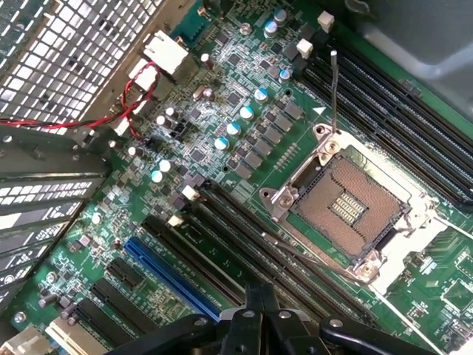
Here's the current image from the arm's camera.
What's the minimum gripper opening that fits around the bare processor socket at 346,211? In m, please.

0.059

Need depth of the bare processor socket at 346,211 from the camera. In m, please.

0.195

